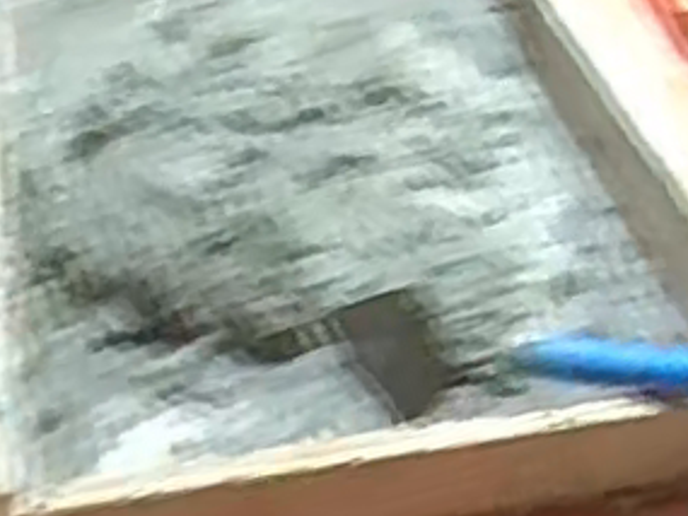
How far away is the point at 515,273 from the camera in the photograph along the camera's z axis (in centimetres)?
104.6

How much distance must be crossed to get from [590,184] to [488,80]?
0.17 meters

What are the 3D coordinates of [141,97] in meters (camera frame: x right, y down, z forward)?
(-0.160, -0.129, 1.131)

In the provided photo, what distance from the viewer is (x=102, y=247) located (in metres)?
1.00

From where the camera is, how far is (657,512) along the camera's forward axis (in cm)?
88.7

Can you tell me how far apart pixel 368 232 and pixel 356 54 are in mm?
294

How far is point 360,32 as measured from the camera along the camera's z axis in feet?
4.33

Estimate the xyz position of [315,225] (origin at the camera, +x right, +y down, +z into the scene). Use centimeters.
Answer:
(-2.0, -2.4, 103.0)

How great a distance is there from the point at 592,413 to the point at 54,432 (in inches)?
13.36

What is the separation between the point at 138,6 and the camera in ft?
4.32

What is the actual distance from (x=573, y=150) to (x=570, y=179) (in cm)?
4.7

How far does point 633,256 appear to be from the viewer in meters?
1.08

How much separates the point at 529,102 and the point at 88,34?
40.0 centimetres

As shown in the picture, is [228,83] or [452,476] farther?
[228,83]

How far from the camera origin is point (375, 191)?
1106 mm

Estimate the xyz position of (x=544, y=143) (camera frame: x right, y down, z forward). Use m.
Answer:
(0.173, -0.099, 1.189)

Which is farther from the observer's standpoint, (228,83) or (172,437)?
(228,83)

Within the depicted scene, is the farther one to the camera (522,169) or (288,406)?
(522,169)

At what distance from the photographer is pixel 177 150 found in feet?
3.47

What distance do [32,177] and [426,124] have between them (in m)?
0.33

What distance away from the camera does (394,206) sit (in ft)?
3.56
